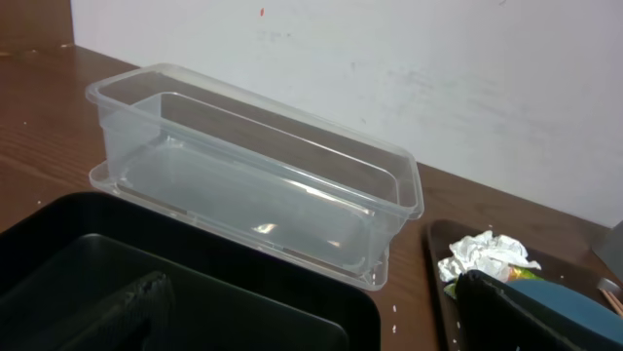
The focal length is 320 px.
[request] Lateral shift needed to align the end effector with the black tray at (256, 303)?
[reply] 1.9 inches left.
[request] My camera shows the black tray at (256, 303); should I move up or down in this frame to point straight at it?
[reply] Down.
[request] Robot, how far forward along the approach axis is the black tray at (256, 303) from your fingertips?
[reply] Approx. 4.9 inches.
